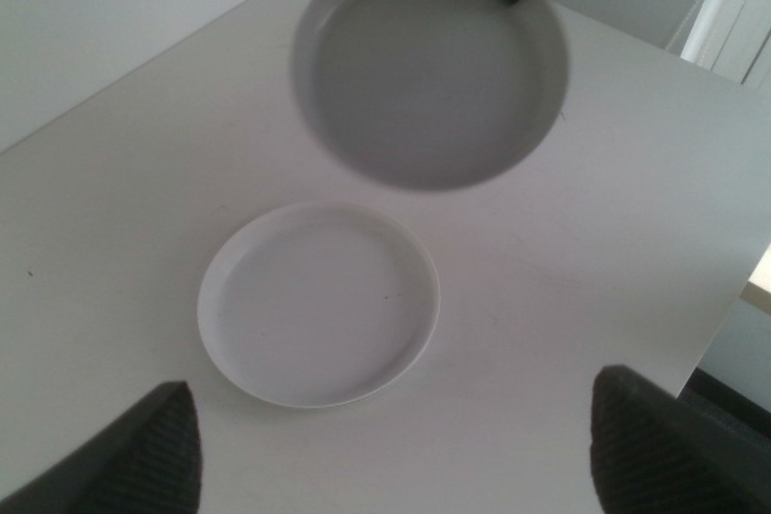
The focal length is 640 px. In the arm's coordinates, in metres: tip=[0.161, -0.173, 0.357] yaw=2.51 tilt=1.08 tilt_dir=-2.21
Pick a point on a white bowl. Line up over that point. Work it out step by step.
White bowl: pixel (319, 303)
Spot straight below the gripper: below the image
Gap right in the image ≈ -0.053 m
Gap up in the image ≈ 0.254 m
Image right, in the arm's axes = (cos(yaw), sin(yaw)) = (cos(2.51), sin(2.51)) = (-0.807, 0.590)
Image up, in the arm's axes = (-sin(yaw), cos(yaw)) = (-0.590, -0.807)
Move = gap right · image right + gap up · image up = -0.053 · (-0.807, 0.590) + 0.254 · (-0.590, -0.807) = (-0.107, -0.236) m
Target = tip + move = (0.161, -0.173) + (-0.107, -0.236) = (0.054, -0.409) m
Distance to move = √((-0.107)² + (-0.236)²) = 0.259 m
Lined up to begin with (within 0.02 m)? 0.259 ≥ 0.02, so no
